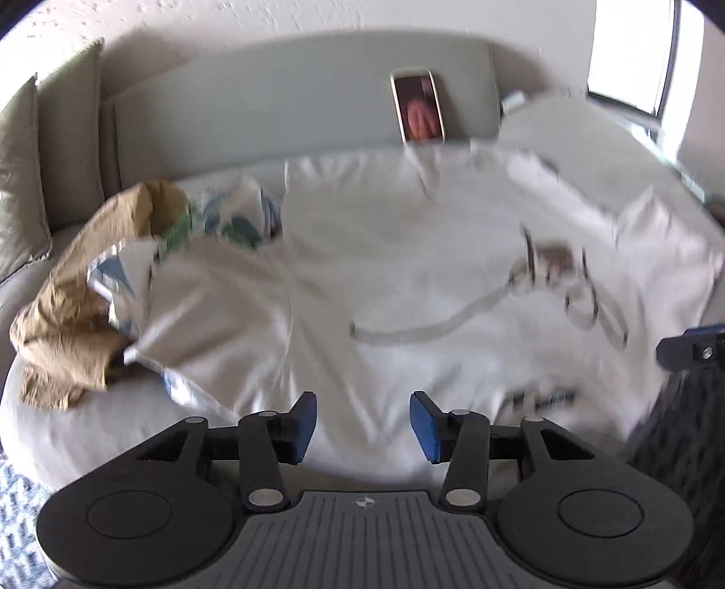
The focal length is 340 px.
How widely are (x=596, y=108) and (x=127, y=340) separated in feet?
3.00

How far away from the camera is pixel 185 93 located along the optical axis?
1.818 ft

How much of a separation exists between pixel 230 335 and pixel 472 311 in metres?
0.19

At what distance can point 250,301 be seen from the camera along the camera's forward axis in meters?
0.27

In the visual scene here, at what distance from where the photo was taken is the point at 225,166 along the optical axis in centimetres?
64.0

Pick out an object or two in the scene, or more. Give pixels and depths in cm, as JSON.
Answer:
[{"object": "white T-shirt", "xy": [408, 271], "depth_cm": 30.7}, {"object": "phone", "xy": [417, 106], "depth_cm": 57.9}]

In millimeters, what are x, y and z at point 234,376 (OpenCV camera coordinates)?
(-97, 41, 227)

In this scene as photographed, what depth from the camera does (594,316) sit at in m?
0.25

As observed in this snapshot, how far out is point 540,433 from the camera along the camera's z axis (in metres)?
0.09

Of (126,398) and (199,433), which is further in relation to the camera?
(126,398)

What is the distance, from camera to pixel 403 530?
0.05 m

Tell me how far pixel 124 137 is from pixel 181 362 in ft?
2.47

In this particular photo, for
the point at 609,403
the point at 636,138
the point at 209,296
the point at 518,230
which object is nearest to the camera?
the point at 609,403

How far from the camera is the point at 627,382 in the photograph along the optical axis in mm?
209

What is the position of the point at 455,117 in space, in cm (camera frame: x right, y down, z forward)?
(17.7, -41.8, 60.2)

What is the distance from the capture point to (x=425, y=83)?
0.56 meters

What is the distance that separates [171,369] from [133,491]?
192 millimetres

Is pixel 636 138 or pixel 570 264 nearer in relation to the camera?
pixel 570 264
